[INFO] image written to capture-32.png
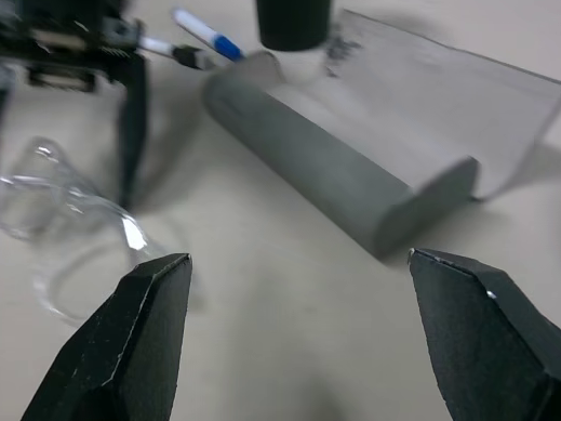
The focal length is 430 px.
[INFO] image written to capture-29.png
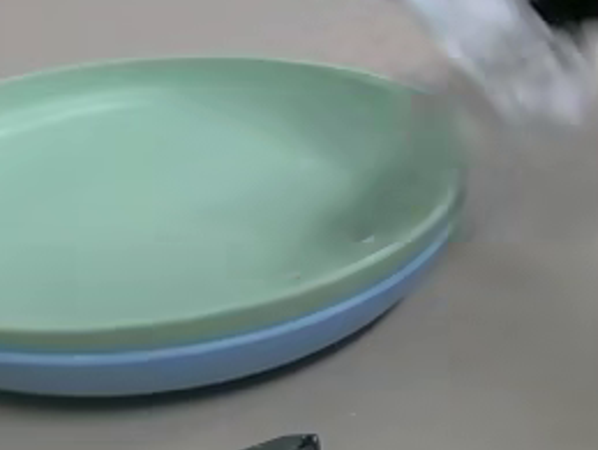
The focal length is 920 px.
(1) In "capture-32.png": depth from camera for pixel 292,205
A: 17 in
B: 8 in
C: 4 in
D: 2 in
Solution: B
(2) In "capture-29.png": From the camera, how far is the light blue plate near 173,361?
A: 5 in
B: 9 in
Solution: B
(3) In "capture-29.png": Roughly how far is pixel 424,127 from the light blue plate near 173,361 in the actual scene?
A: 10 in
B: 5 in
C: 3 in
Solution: B
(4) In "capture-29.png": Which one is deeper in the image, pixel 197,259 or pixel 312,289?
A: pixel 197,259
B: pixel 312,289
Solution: A
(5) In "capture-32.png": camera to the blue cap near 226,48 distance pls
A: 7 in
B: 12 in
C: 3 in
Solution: B
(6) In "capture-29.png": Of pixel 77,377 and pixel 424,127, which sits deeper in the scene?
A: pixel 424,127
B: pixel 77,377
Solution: A
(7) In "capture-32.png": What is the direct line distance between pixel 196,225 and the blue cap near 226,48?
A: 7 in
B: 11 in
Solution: A
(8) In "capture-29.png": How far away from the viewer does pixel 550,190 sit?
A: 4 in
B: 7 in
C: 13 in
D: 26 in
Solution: C
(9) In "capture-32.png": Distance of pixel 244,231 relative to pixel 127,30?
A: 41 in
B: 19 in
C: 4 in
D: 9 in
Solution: C
